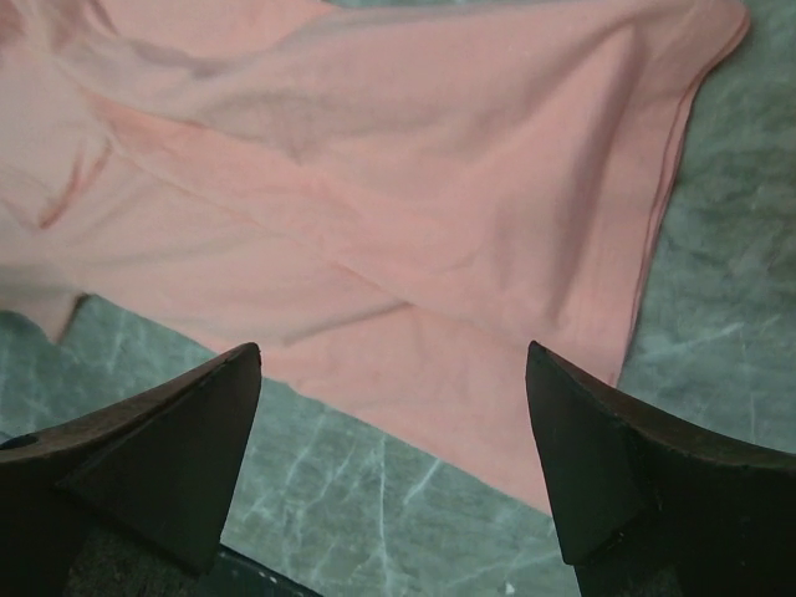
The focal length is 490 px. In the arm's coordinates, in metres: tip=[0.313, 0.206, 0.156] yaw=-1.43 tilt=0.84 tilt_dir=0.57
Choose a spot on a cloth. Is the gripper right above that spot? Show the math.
Cloth: at (388, 195)
Spot straight below the gripper: (507, 297)
Gap right in the picture ≈ -0.073 m
Gap up in the picture ≈ 0.059 m
Picture right, in the arm's axes = (cos(yaw), sin(yaw)) = (cos(-1.43), sin(-1.43)) = (0.140, -0.990)
Picture up, in the arm's axes = (-sin(yaw), cos(yaw)) = (0.990, 0.140)
Move = gap right · picture right + gap up · picture up = -0.073 · (0.140, -0.990) + 0.059 · (0.990, 0.140) = (0.048, 0.081) m
Goal = tip + move = (0.313, 0.206) + (0.048, 0.081) = (0.361, 0.287) m
Distance to move = √(0.048² + 0.081²) = 0.094 m
Lined up (within 0.02 m)? 0.094 ≥ 0.02, so no
